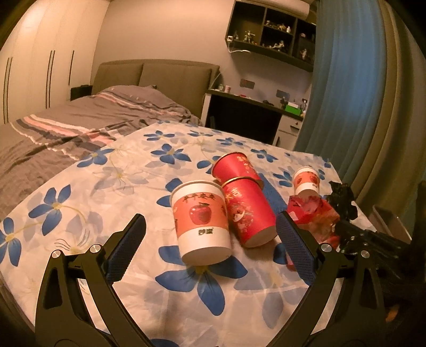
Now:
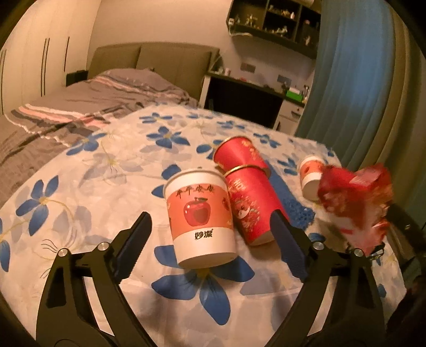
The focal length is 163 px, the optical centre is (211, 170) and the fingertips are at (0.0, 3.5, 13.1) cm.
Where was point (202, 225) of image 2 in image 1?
[204, 224]
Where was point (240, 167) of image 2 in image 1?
[235, 179]
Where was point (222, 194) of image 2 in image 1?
[221, 202]
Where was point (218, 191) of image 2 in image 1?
[218, 199]
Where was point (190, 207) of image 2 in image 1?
[195, 210]
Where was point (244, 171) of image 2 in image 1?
[239, 182]
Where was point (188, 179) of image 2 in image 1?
[192, 188]
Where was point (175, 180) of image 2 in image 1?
[180, 189]
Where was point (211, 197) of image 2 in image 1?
[212, 203]
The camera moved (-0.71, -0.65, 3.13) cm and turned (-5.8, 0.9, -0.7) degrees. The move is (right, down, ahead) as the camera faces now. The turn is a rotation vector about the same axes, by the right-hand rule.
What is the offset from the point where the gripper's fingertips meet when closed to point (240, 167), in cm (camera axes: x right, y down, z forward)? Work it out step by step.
Match in image 1: (235, 179)
Lens distortion: small
With the camera's turn undone = (235, 179) rotated by (5.8, -0.9, 0.7) degrees = (232, 163)
Parallax in x = 232 - 240 = -8 px, too small to triangulate
Estimated depth ≈ 19.8 cm
Right of the camera = (x - centre x) * depth / focal length = (240 - 211) * 19.8 / 163 = 3.5 cm
Down from the camera = (y - centre y) * depth / focal length = (167 - 170) * 19.8 / 163 = -0.4 cm
Offset = (right, down, depth) - fingertips = (3.5, -0.4, 19.8) - (0.0, 3.5, 13.1) = (3.5, -3.9, 6.7) cm
Would closing now pinch that exact spot? no
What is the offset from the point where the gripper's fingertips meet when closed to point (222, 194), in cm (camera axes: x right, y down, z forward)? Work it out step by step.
Match in image 1: (221, 202)
Lens distortion: small
With the camera's turn undone = (221, 202) rotated by (5.8, -0.9, 0.7) degrees = (218, 185)
Parallax in y = 185 - 194 = -9 px, too small to triangulate
Estimated depth ≈ 15.1 cm
Right of the camera = (x - centre x) * depth / focal length = (222 - 211) * 15.1 / 163 = 1.0 cm
Down from the camera = (y - centre y) * depth / focal length = (194 - 170) * 15.1 / 163 = 2.2 cm
Offset = (right, down, depth) - fingertips = (1.0, 2.2, 15.1) - (0.0, 3.5, 13.1) = (1.0, -1.3, 2.0) cm
Would closing now pinch that exact spot? no
